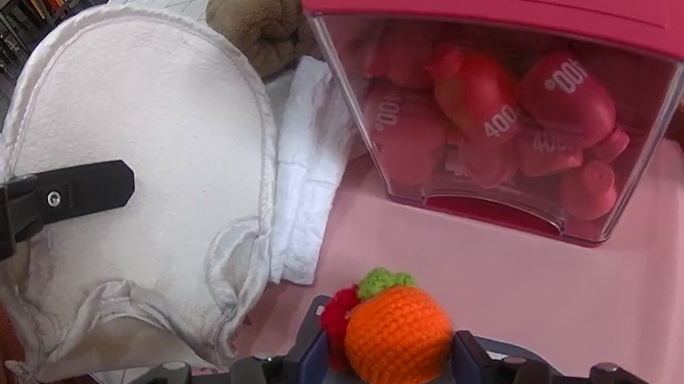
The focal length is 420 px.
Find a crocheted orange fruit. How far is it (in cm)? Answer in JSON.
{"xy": [399, 331], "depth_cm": 14.7}
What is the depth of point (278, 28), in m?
0.185
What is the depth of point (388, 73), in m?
0.138
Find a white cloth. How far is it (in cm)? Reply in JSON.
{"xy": [314, 121], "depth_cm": 18.1}
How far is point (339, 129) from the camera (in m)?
0.191
